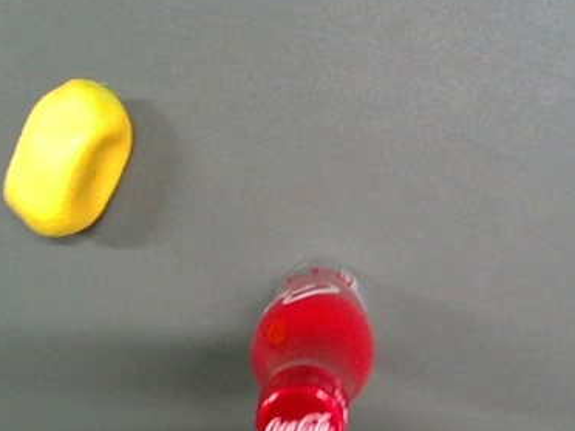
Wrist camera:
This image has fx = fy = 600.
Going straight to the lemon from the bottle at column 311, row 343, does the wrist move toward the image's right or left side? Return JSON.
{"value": "left"}
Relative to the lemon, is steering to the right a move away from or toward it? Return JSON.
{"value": "away from"}
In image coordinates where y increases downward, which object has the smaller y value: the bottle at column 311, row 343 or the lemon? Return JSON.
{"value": "the lemon"}
